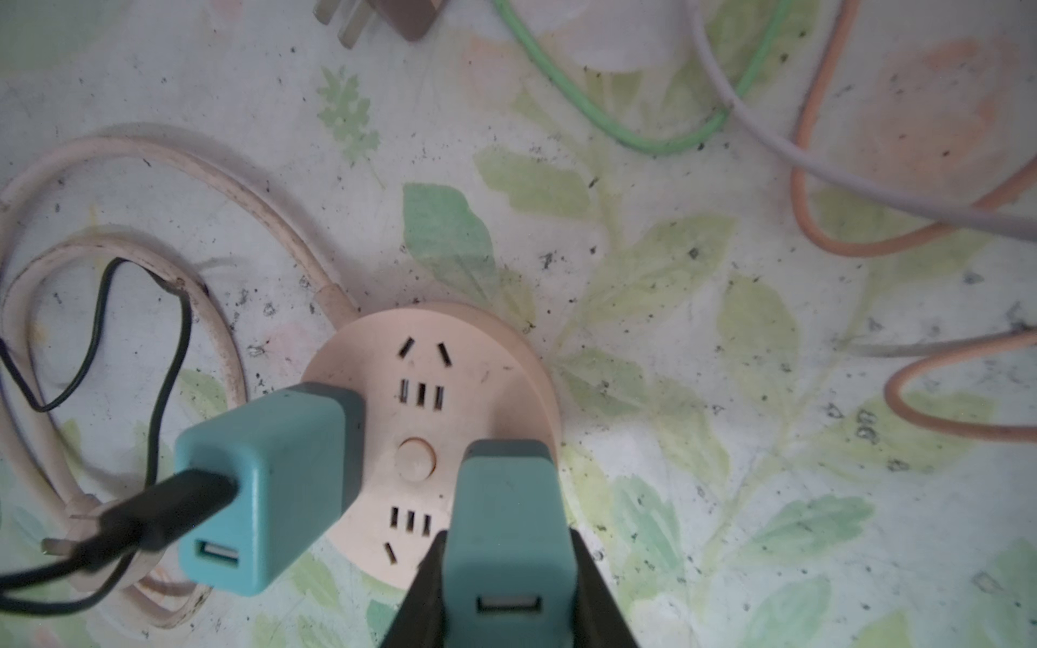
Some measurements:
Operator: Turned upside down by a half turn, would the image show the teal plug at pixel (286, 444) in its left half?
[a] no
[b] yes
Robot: a
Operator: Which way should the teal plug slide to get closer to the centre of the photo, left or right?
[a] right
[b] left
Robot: a
